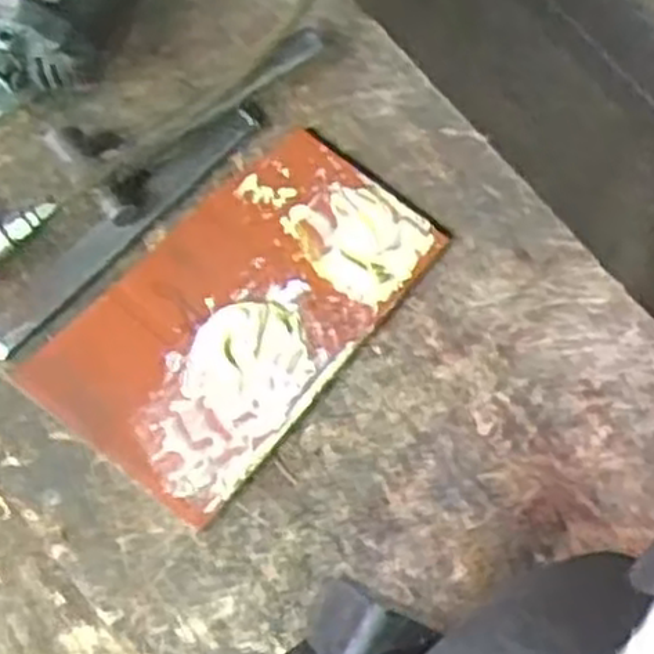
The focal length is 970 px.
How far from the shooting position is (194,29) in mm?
915

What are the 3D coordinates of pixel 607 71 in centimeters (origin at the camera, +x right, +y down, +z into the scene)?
(41.7, -37.8, 145.1)

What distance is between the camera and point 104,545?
725mm

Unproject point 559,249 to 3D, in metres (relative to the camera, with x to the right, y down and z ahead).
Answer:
(0.189, -0.063, 0.787)

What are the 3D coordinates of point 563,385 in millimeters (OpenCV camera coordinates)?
(185, 45, 749)

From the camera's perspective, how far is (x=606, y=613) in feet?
1.41

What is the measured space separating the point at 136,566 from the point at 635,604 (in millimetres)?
408

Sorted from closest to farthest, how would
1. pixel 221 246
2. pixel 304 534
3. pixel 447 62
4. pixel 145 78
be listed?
pixel 304 534 → pixel 221 246 → pixel 145 78 → pixel 447 62

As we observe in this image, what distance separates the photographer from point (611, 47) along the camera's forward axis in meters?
1.47

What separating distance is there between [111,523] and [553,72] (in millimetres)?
1009

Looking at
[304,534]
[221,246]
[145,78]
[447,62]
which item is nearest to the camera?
[304,534]

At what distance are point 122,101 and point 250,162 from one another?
0.13m

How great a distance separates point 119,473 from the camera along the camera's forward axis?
744 millimetres

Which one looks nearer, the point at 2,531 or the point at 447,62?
the point at 2,531

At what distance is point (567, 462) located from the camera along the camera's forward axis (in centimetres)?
72.8

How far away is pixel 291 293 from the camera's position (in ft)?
2.56

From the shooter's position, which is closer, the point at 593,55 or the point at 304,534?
the point at 304,534

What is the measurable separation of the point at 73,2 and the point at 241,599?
514mm

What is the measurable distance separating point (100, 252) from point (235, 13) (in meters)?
0.27

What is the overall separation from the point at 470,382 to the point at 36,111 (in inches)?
17.21

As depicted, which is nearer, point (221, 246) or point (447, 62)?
point (221, 246)

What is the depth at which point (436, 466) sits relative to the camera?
0.74m

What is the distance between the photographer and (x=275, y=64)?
2.806 feet
